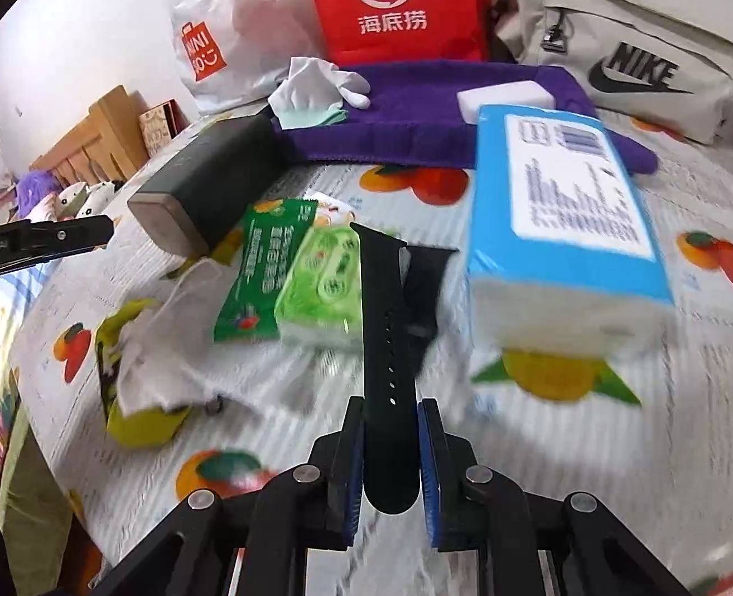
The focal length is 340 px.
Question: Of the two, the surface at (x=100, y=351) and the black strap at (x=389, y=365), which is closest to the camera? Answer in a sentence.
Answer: The closer one is the black strap at (x=389, y=365).

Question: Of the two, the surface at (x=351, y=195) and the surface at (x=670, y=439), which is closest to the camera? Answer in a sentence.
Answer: The closer one is the surface at (x=670, y=439).

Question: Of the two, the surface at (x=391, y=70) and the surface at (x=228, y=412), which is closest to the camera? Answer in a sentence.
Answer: The closer one is the surface at (x=228, y=412).

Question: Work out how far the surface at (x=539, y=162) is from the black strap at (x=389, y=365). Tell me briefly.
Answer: About 12 cm apart.

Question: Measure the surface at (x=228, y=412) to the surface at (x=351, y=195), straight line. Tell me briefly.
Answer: roughly 18 cm

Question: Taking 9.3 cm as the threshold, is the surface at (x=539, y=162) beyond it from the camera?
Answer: Yes.

